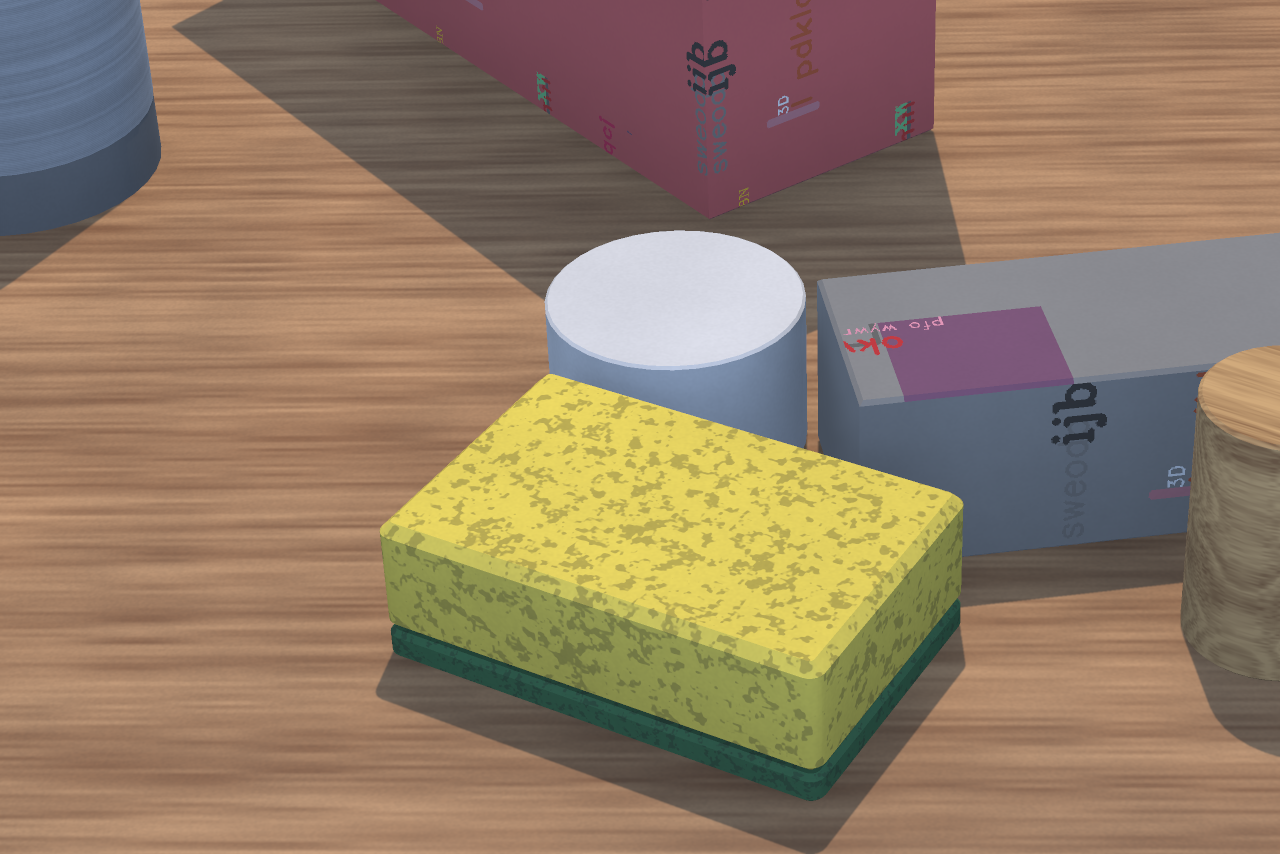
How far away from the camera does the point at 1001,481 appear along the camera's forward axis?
536 mm

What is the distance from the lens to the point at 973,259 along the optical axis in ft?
2.073

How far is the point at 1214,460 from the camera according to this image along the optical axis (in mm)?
496

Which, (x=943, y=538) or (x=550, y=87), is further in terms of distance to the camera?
(x=550, y=87)

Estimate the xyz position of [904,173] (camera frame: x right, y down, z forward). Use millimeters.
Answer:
(59, -57, 663)

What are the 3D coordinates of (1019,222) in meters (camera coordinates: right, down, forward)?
(0.082, -0.044, 0.644)

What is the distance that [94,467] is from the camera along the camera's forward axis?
581 millimetres

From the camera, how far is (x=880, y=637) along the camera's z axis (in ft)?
1.623

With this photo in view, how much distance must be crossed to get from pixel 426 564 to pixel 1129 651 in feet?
0.408

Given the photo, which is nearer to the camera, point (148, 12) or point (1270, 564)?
point (1270, 564)

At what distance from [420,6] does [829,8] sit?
0.127 metres

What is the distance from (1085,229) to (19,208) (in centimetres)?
23.3

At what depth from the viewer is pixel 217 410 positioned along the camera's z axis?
596 mm

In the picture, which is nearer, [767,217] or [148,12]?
[767,217]

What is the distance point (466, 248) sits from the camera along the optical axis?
0.644 m

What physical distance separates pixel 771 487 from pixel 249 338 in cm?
14.8

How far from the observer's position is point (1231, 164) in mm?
661
